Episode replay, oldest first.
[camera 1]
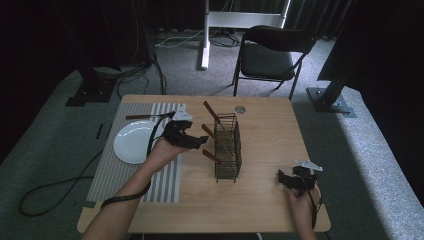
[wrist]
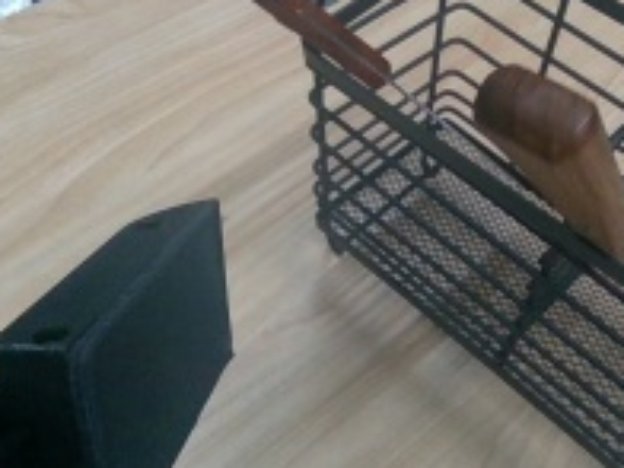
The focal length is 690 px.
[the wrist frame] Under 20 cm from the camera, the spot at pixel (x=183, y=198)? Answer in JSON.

{"value": false}

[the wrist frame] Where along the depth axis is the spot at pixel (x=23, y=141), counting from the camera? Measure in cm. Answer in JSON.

{"value_cm": 35.2}

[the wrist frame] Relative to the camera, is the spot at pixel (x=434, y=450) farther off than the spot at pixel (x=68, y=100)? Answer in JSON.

{"value": false}

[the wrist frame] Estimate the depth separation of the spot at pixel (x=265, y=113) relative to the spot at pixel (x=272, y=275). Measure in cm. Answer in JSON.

{"value_cm": 5.4}

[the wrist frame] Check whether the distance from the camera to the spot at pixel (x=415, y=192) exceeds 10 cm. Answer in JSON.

{"value": true}

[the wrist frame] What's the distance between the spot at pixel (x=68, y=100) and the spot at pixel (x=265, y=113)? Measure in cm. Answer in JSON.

{"value_cm": 9.8}

